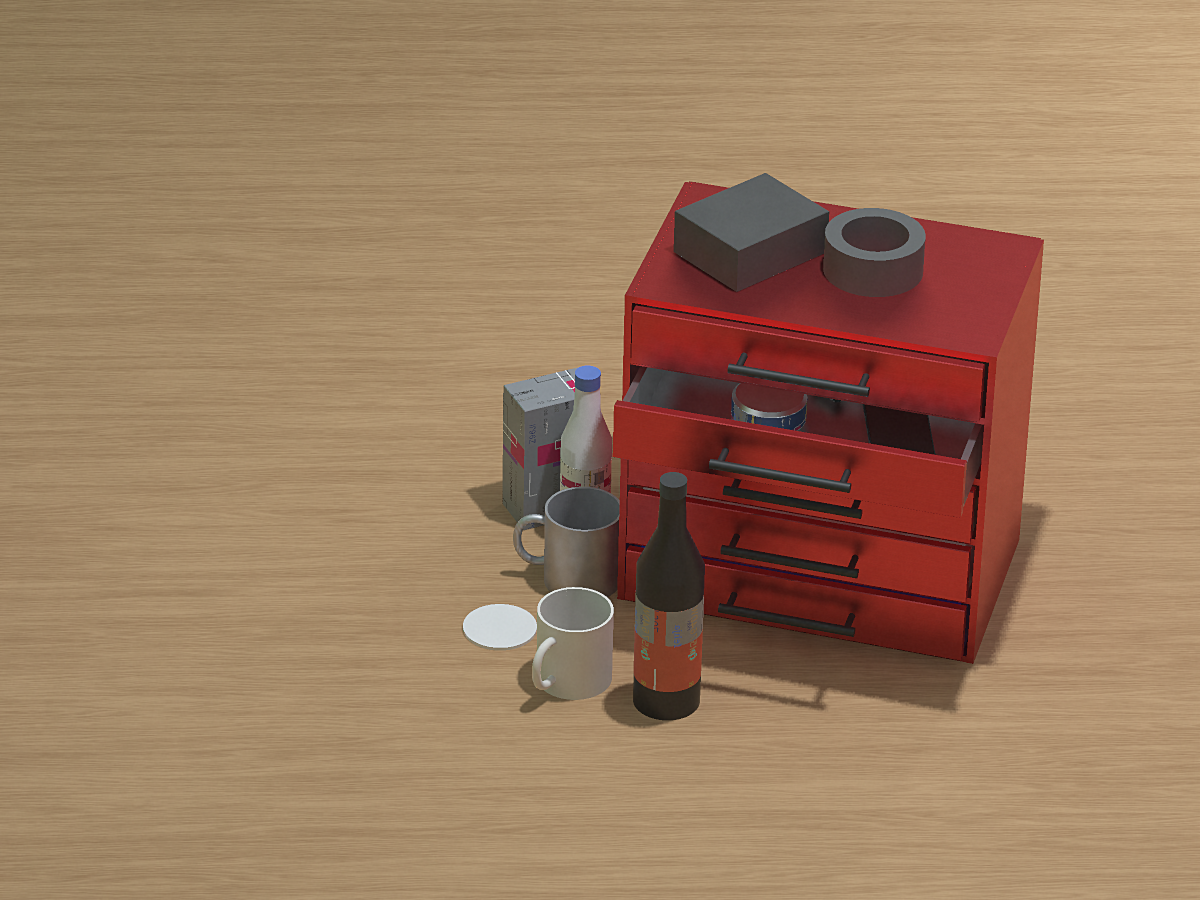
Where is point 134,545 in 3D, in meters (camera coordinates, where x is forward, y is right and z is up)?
(5.598, -0.547, -0.112)

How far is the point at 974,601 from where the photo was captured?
17.674ft

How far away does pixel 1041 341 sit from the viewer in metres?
6.00

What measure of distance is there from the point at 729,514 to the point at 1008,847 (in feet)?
1.72

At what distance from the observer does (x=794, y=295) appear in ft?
17.39

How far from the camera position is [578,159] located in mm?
6353

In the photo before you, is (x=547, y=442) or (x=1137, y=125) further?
(x=1137, y=125)

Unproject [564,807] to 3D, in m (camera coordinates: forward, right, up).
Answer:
(5.204, -0.039, -0.390)

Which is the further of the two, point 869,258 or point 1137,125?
point 1137,125

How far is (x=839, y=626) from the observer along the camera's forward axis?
5405 mm

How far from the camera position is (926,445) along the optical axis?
5.33 m

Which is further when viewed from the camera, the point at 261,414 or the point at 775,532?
the point at 261,414

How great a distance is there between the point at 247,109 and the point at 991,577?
1.48 m

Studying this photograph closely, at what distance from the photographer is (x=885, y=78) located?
21.485ft

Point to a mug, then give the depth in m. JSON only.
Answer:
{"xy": [574, 643], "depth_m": 5.321}

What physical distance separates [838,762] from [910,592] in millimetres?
233

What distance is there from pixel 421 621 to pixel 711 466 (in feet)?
1.46

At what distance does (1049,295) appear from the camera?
6.09m
